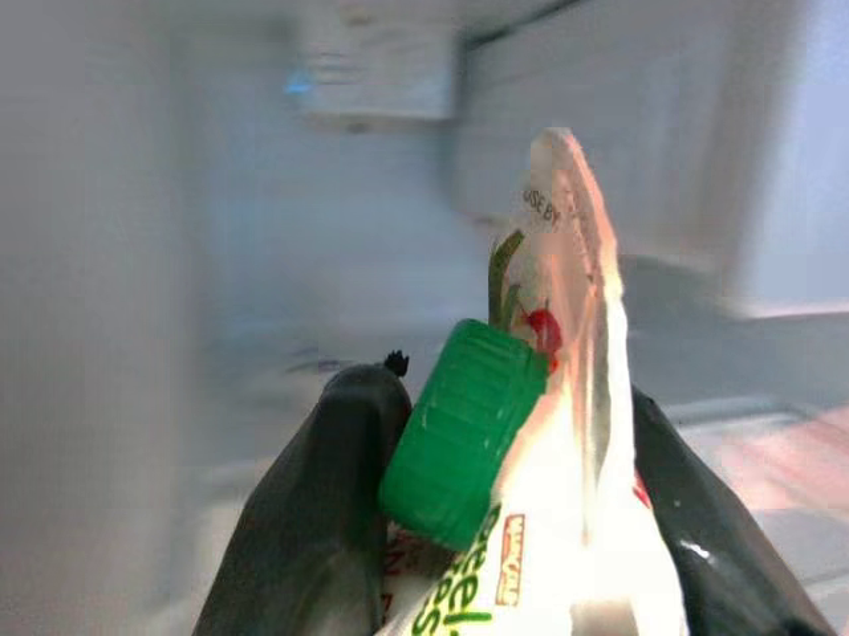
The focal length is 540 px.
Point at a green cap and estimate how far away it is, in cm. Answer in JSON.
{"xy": [484, 384], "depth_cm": 6.6}
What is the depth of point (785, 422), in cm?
29.1
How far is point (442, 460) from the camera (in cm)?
6.5
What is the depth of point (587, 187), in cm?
7.0
